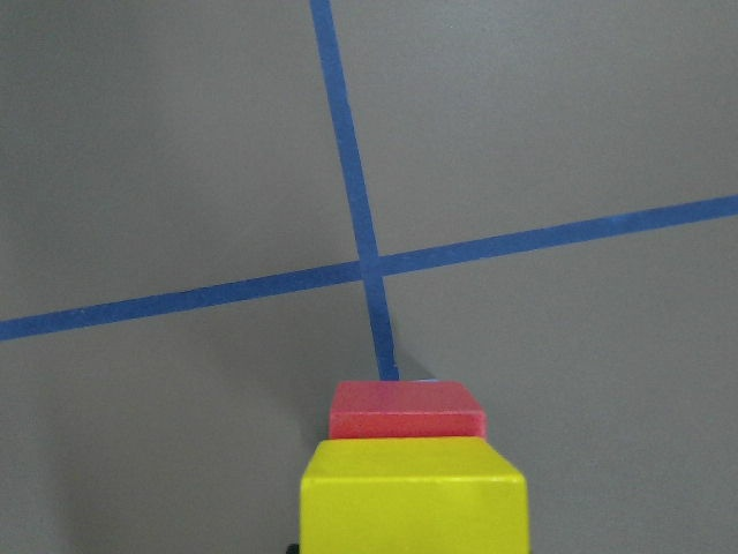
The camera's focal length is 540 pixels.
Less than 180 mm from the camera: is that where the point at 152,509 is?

No.

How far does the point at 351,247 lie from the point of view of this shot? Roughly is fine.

270 mm.

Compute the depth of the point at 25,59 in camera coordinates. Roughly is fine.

271 mm.

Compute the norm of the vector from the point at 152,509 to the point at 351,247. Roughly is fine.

168 mm.

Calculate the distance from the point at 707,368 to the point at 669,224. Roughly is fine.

75 mm.

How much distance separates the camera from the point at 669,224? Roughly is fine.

268 mm.

